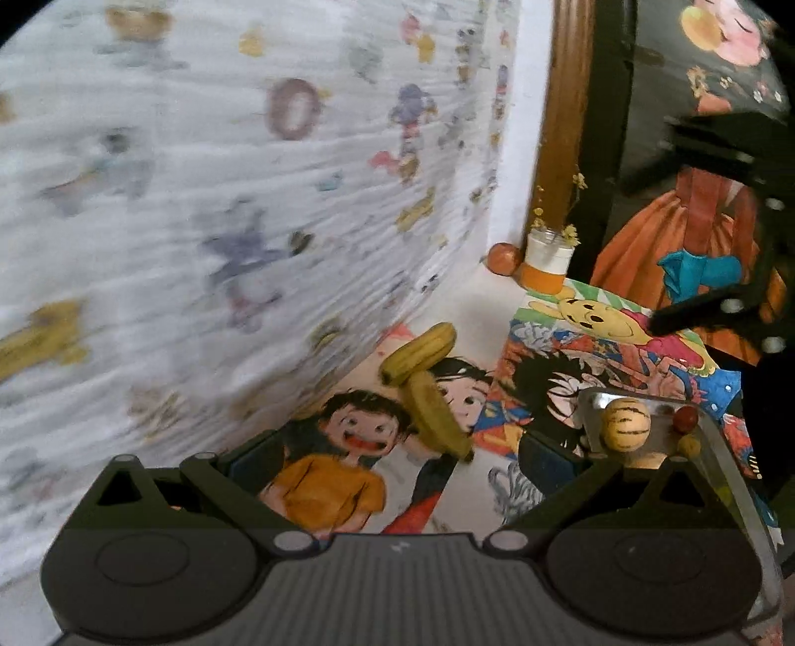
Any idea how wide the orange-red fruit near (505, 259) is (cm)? 6 cm
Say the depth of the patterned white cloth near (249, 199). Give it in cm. 16 cm
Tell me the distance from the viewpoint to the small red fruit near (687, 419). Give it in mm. 314 mm
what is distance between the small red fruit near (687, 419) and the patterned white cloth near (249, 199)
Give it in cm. 45 cm
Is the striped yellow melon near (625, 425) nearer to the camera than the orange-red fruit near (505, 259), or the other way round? the striped yellow melon
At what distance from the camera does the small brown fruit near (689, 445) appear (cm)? 28 cm
